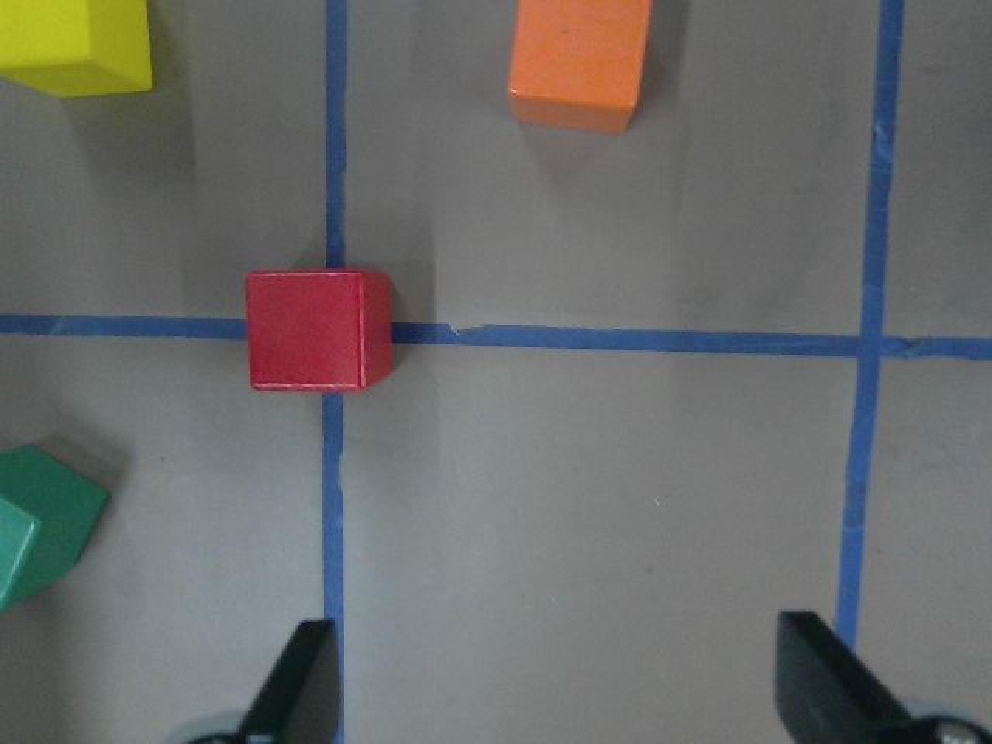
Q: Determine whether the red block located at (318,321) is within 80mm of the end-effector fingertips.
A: No.
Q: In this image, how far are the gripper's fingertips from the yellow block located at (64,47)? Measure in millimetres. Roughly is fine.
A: Around 291mm to the yellow block located at (64,47).
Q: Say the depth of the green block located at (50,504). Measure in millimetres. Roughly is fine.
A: Depth: 324mm.
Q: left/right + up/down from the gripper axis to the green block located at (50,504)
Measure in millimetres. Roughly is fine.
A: Move the gripper 215mm left and 20mm down.
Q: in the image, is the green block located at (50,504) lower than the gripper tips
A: No.
